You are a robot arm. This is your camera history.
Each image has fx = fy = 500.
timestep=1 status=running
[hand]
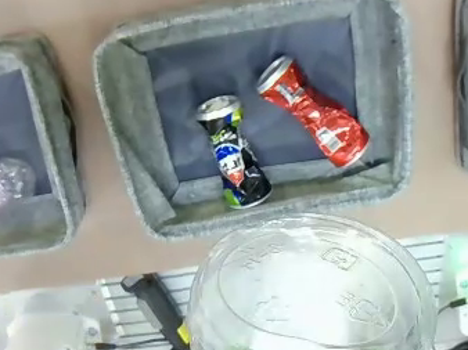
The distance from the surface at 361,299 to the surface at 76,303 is 32 inches.
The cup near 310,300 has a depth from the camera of 4 inches.
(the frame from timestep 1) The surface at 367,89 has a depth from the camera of 21 inches.
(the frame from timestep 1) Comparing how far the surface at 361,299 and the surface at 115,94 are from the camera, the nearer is the surface at 361,299.
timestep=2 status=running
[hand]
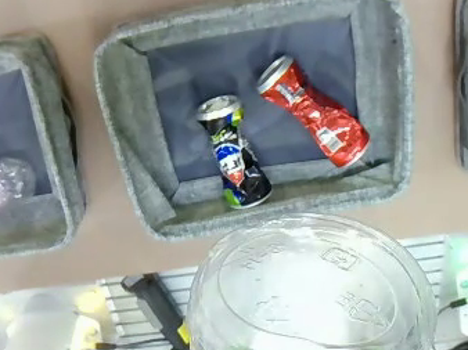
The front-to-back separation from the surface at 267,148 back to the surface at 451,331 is 12 inches.
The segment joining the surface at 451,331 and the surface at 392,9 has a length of 27 inches.
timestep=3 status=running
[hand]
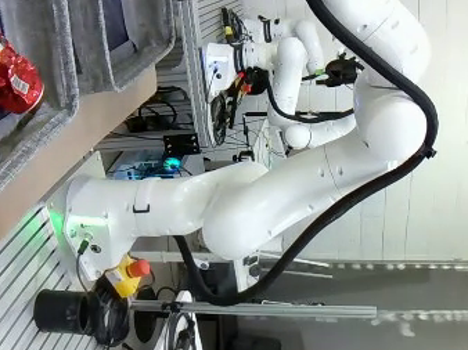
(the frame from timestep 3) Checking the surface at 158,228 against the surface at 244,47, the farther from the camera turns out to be the surface at 244,47.
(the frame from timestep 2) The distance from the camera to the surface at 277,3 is 16 inches.
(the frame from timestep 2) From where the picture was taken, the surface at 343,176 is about 22 inches away.
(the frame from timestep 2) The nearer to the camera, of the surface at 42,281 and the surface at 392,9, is the surface at 392,9.
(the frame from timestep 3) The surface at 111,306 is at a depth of 42 inches.
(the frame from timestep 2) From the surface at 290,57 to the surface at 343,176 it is 6 inches.
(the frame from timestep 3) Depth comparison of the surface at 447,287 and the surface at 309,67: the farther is the surface at 447,287.
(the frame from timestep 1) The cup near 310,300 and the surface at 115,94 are 17 inches apart.
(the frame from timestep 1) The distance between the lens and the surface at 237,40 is 20 inches.
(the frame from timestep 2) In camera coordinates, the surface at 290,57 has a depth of 19 inches.
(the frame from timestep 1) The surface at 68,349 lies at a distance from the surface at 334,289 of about 30 inches.
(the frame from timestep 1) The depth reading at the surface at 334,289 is 4 inches.
